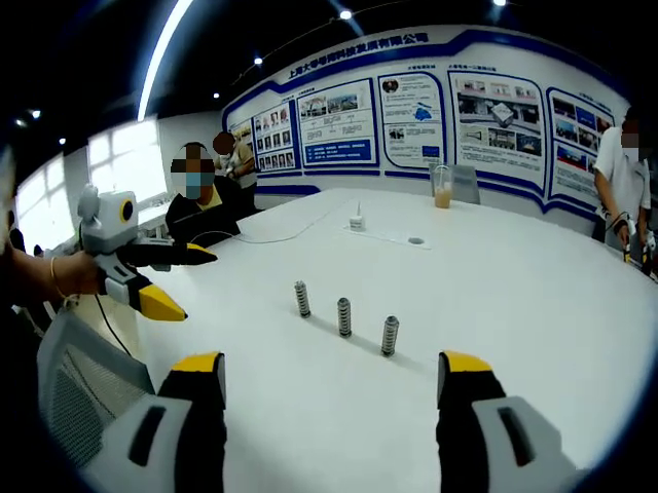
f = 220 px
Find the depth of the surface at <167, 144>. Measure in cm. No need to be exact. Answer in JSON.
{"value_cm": 308}
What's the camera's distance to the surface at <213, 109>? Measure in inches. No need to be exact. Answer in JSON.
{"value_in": 139}
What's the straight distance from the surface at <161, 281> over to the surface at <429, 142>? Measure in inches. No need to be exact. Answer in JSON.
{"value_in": 89}
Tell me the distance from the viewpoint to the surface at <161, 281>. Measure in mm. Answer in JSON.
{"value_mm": 430}
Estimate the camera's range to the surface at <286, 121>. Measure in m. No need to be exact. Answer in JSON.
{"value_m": 2.74}
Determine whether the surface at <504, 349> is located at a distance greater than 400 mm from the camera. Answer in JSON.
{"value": false}
